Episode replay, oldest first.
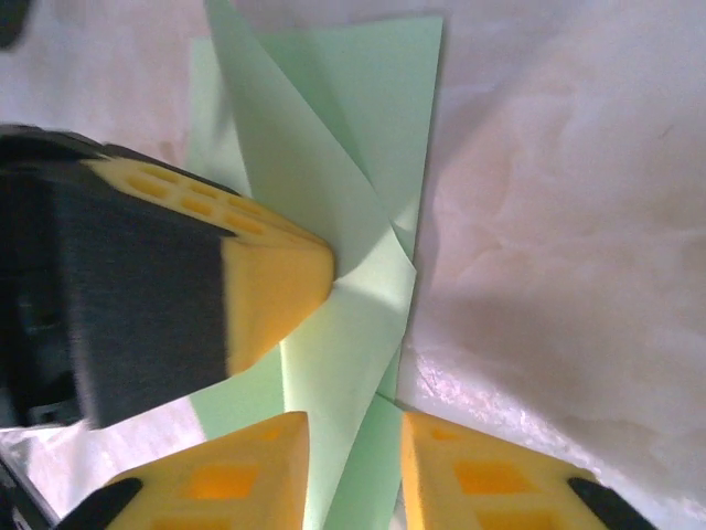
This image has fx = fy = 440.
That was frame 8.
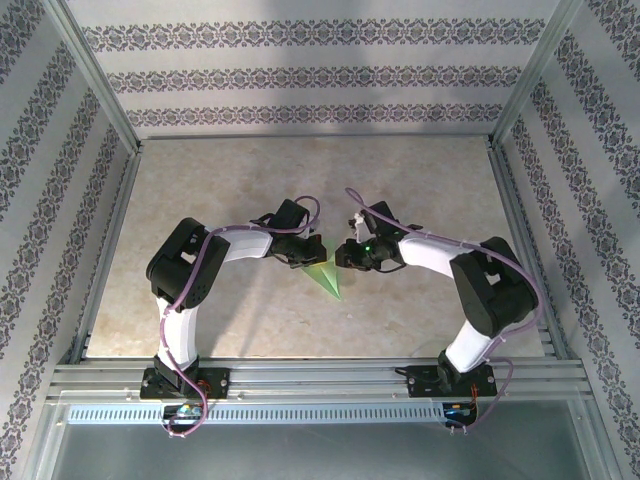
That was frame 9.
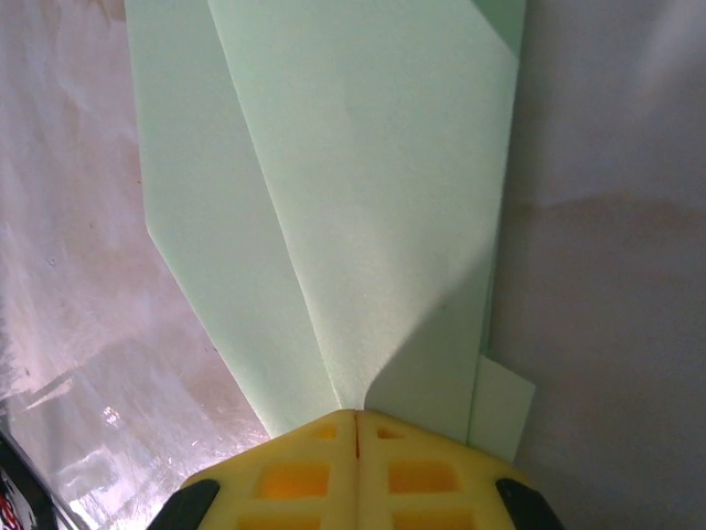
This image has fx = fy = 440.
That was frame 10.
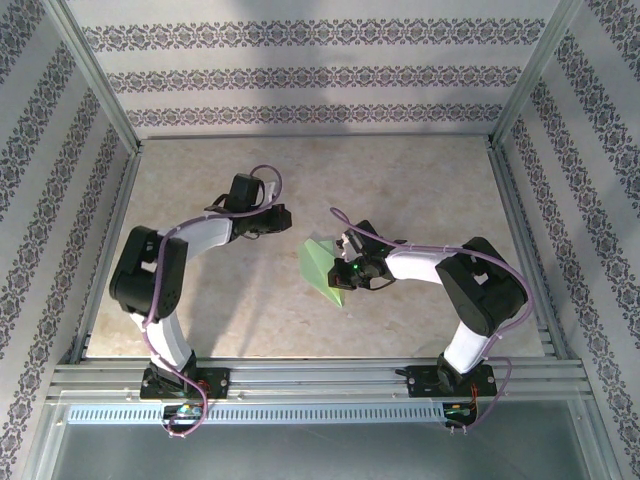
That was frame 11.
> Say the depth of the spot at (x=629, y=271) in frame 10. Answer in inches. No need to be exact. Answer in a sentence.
Looking through the camera, the spot at (x=629, y=271) in frame 10 is about 2 inches away.
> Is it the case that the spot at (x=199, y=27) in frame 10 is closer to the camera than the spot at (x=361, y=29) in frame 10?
no
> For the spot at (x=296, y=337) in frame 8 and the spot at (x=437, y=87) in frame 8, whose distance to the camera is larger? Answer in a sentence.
Out of the spot at (x=296, y=337) in frame 8 and the spot at (x=437, y=87) in frame 8, the one further from the camera is the spot at (x=296, y=337) in frame 8.
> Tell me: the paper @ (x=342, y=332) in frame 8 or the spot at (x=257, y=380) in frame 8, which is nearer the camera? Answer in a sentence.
Of the two, the paper @ (x=342, y=332) in frame 8 and the spot at (x=257, y=380) in frame 8, the one nearest the camera is the paper @ (x=342, y=332) in frame 8.
